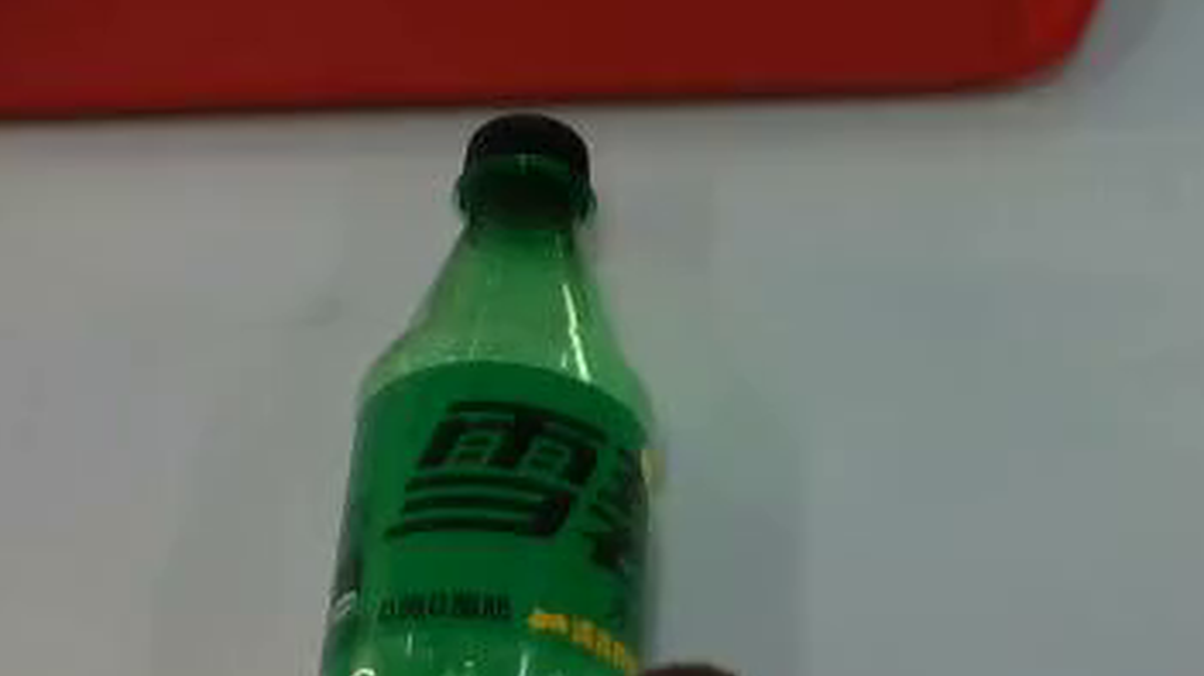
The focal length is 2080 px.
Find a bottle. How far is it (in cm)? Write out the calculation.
Location: (481, 622)
Endpoints: (342, 549), (640, 576)
Size in pixels = sqrt((640 - 342)^2 + (576 - 549)^2) = 299 px
Real size ≈ 5.6 cm
Depth = focal length * real size / size in pixels = 2080 * 5.6 / 299 = 39.0 cm
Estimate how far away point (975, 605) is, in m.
0.44
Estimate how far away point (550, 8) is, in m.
0.56
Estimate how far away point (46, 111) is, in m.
0.54
